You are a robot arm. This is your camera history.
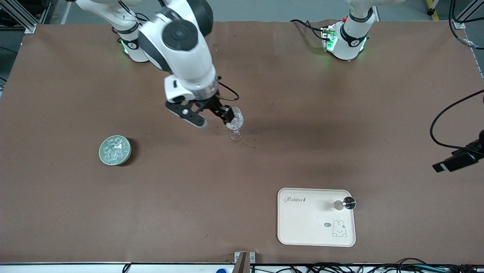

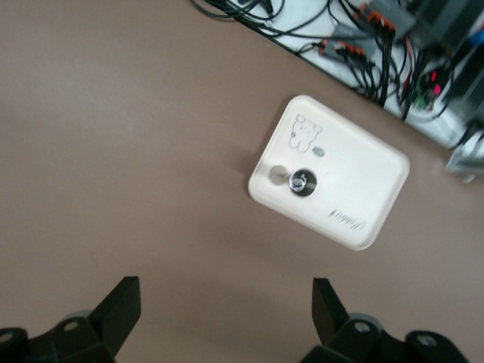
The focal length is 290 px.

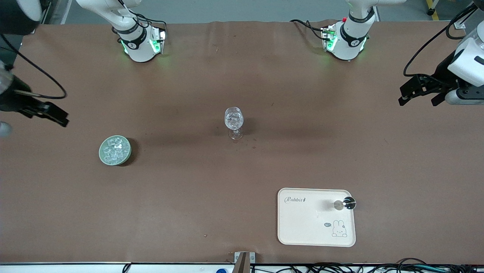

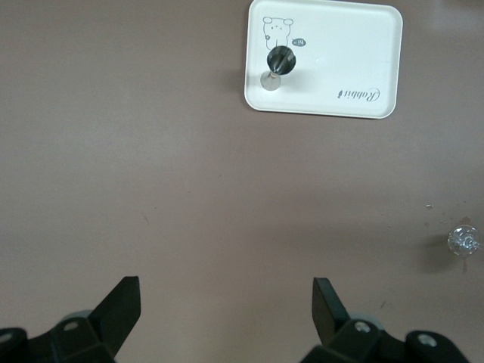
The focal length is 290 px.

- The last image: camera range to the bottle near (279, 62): 0.468m
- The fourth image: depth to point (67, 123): 0.569m
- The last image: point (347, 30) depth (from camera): 0.581m
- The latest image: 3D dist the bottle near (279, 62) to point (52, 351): 0.465m
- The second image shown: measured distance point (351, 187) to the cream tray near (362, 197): 0.034m
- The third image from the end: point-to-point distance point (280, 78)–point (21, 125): 0.447m
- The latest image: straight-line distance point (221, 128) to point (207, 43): 0.167m
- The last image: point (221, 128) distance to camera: 0.585m
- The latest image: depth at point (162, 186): 0.589m
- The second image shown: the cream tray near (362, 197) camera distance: 0.618m
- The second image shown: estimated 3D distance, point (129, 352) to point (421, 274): 0.660m
